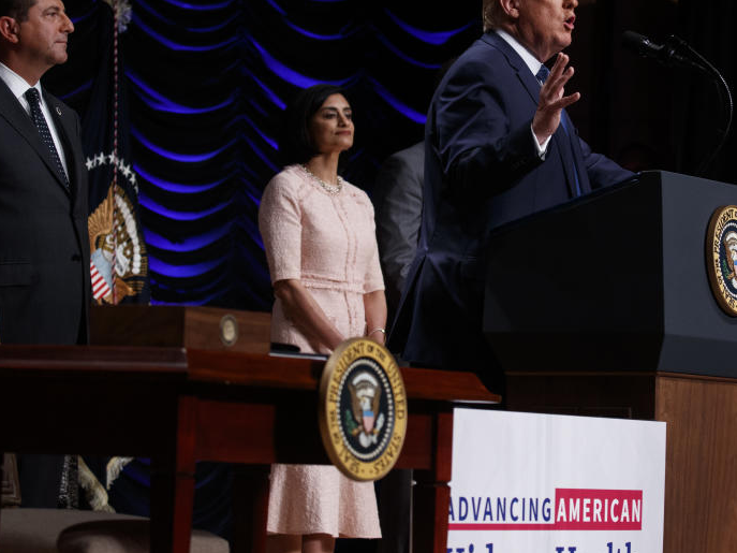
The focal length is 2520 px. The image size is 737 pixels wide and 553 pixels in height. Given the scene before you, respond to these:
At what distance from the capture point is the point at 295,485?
6.30 meters

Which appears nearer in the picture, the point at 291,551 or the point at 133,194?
the point at 291,551

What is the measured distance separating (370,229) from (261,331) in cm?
403

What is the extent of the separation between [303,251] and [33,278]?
1387 millimetres

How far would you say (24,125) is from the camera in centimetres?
561

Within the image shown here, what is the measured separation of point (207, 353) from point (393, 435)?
51cm

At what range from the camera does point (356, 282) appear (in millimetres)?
6893

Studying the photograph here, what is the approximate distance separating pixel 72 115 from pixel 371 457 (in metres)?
3.10

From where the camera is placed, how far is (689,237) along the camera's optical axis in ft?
14.0

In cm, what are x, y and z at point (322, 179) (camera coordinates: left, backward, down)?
(13, -697, -27)

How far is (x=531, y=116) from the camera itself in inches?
187

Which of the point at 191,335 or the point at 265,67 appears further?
the point at 265,67

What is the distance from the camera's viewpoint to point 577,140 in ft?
16.5

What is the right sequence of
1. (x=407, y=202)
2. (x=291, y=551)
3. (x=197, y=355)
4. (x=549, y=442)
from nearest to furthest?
(x=197, y=355) → (x=549, y=442) → (x=291, y=551) → (x=407, y=202)

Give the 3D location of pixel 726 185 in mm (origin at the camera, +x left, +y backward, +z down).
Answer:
(-646, -4539, -164)

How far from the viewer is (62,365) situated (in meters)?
2.75

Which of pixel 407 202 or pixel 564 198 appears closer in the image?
pixel 564 198

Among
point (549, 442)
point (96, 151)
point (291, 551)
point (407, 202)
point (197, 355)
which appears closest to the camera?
point (197, 355)

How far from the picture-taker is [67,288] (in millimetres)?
5604

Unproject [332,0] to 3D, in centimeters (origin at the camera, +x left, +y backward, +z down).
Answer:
(16, -1091, -119)

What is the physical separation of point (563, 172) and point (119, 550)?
5.25 ft

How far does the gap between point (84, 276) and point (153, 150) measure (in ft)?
14.6

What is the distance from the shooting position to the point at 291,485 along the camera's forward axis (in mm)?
6312
